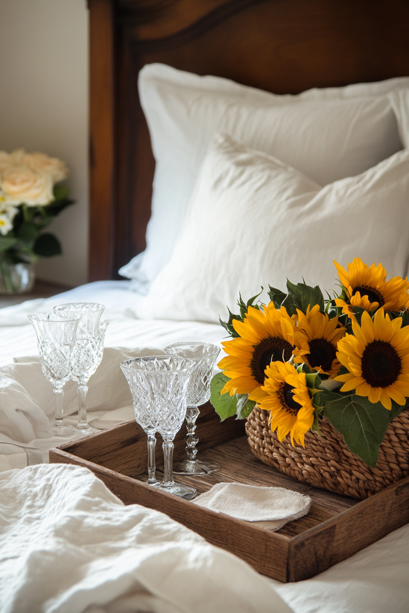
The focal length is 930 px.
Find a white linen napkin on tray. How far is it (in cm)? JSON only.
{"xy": [255, 504], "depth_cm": 118.4}
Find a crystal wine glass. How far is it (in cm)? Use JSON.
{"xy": [160, 408], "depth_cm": 119.0}
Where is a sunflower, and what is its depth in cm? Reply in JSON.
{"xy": [259, 347], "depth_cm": 122.3}
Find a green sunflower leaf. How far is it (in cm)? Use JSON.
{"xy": [359, 423], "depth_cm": 114.8}
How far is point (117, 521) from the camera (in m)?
1.01
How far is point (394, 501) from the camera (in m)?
1.14
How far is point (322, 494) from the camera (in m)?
1.25
